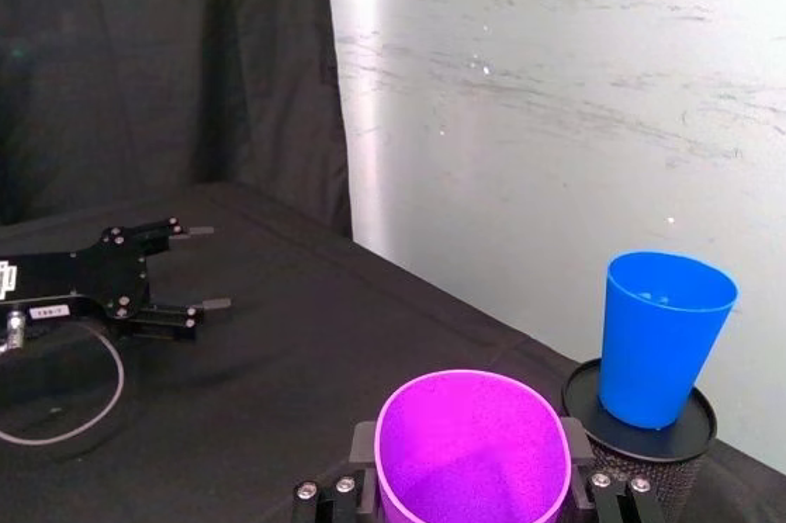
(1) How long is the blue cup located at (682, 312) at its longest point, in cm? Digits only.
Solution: 9.5
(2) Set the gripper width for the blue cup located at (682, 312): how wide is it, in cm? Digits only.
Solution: 5.2
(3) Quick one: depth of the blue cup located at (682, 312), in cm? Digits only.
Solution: 25.4
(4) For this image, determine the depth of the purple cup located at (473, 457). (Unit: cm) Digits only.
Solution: 17.0
